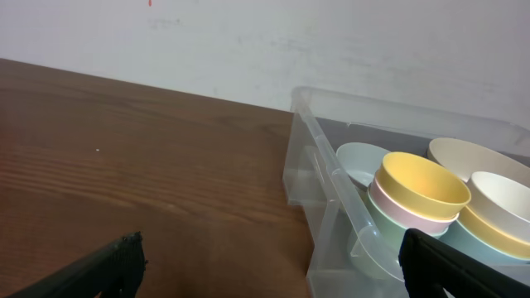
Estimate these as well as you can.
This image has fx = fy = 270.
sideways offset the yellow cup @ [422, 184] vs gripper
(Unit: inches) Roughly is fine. right: 6 in
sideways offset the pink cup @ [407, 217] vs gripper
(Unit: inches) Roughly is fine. right: 5 in
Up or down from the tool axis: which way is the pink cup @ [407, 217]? down
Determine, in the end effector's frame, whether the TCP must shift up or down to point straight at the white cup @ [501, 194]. down
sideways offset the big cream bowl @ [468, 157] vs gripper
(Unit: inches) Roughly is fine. right: 12 in
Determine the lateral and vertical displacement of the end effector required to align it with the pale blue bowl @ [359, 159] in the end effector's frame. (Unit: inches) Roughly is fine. right: 5 in / down: 5 in
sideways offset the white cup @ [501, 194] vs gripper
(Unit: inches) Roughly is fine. right: 9 in
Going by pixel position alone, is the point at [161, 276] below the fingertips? yes
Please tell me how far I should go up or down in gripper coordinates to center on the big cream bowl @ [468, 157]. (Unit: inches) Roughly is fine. down: 5 in
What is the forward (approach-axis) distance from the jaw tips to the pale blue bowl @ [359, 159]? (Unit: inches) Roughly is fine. ~11 in
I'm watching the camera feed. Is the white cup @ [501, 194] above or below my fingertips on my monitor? above
